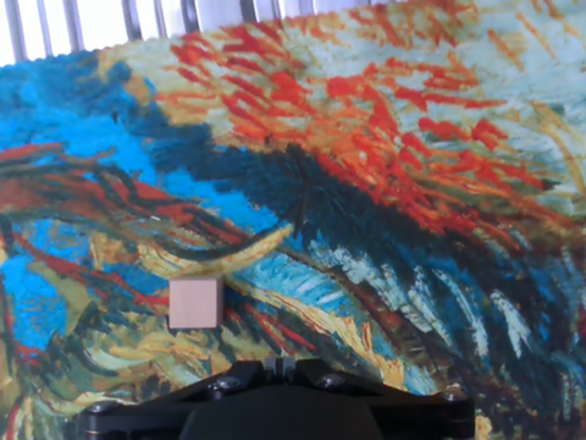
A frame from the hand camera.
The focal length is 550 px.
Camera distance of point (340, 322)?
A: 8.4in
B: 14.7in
B
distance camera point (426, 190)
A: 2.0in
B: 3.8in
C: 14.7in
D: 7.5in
C
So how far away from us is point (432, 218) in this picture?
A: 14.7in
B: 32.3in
A
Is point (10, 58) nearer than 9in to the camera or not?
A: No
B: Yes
A
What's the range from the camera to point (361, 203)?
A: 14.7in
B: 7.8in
A
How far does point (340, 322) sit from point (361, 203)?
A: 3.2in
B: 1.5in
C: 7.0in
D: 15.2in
A
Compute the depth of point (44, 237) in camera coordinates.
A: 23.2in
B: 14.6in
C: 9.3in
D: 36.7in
B
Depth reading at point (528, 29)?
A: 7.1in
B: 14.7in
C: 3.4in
B
